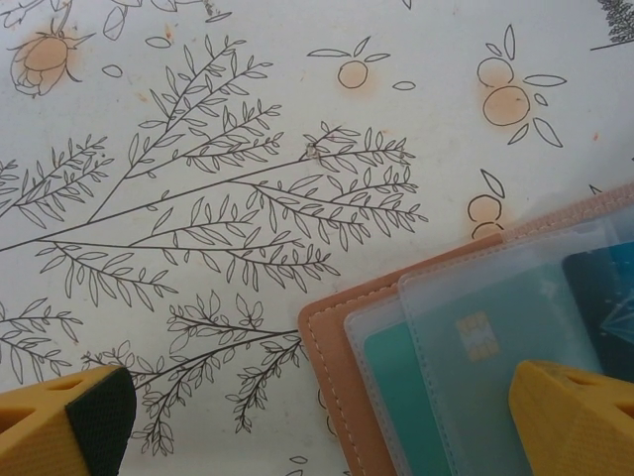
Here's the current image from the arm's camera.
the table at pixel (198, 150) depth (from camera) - 11.0 cm
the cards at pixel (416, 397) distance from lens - 9.4 cm
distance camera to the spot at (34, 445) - 6.4 cm
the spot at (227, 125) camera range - 11.0 cm
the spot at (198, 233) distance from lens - 10.8 cm
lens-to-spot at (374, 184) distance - 10.7 cm
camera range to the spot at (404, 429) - 9.5 cm
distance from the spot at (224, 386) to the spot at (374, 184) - 6.8 cm
